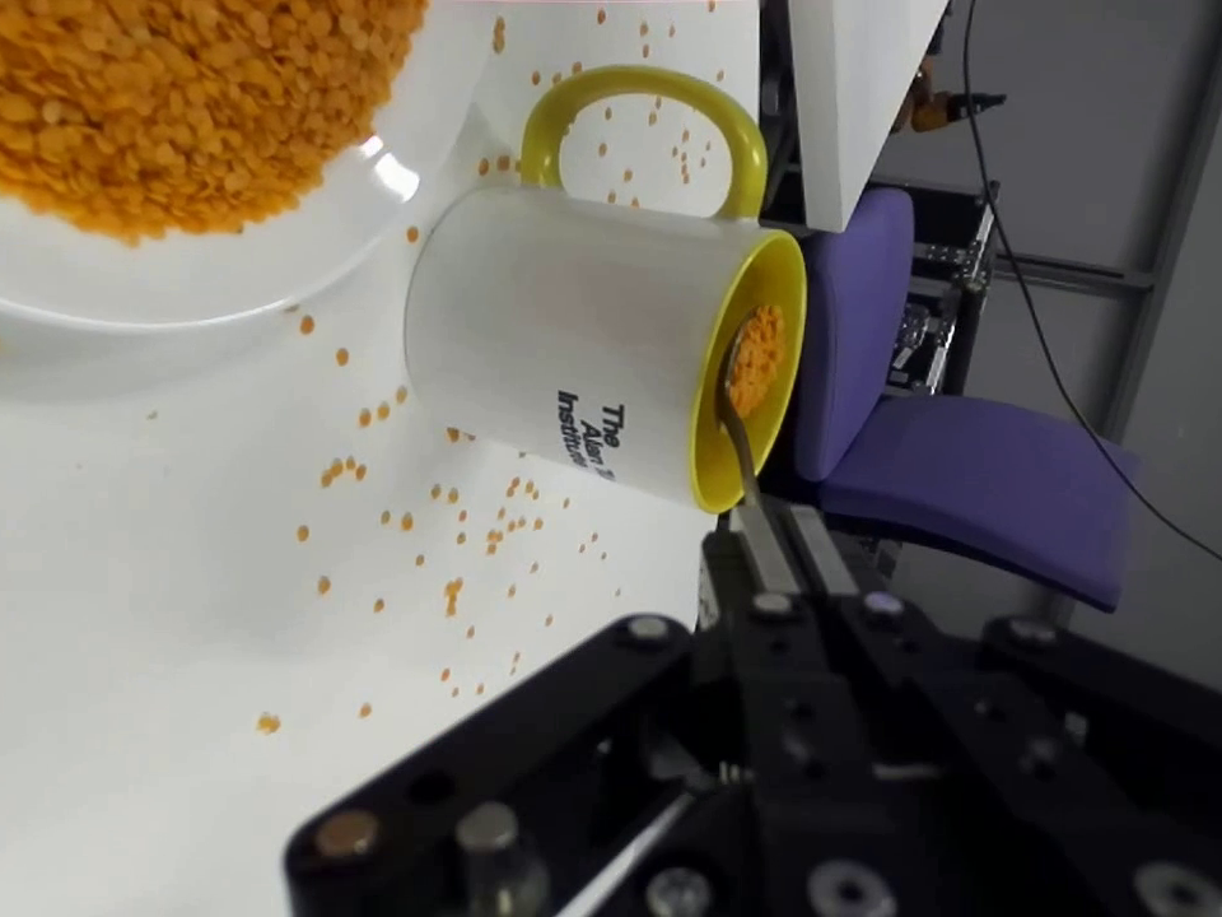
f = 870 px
Let's figure out how wide the upright white-and-yellow mug at 565,325 is. Roughly is fine. Say it as you would aloud.
Answer:
eleven centimetres
How far off is the upright white-and-yellow mug at 565,325 from whoever took this picture? Roughly is fine. Say it as you would aloud.
Answer:
twenty-three centimetres
